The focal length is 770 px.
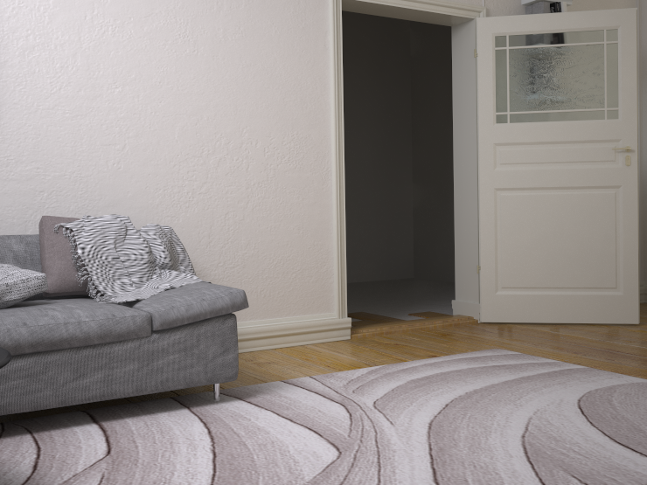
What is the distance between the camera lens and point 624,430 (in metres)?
2.77

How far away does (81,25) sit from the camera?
164 inches

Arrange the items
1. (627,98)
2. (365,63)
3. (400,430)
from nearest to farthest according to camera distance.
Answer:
(400,430), (627,98), (365,63)

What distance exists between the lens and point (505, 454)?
8.37 feet

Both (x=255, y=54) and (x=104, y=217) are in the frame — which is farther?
(x=255, y=54)

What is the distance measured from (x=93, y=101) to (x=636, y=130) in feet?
11.3

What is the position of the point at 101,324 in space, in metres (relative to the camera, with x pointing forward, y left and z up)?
(3.10, 0.86, -0.32)

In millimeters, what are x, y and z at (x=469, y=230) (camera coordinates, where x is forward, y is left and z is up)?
(5579, -1060, 89)

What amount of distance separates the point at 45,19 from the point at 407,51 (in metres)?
5.81

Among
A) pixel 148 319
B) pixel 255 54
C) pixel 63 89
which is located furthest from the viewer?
pixel 255 54

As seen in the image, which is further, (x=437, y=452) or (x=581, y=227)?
(x=581, y=227)

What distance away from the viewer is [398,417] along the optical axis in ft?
10.0

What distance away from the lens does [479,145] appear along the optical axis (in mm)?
5401

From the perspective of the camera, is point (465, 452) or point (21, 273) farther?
point (21, 273)

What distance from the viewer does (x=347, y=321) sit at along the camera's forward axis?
495 centimetres

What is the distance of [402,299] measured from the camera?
283 inches

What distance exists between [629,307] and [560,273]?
52 cm

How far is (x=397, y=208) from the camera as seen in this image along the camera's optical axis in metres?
9.21

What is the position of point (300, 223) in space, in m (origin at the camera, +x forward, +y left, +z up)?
(4.81, 0.14, 0.12)

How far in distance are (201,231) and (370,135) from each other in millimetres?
4809

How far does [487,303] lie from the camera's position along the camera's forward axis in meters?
5.44

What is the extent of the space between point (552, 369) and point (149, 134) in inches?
98.2

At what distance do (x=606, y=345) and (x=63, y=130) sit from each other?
327cm
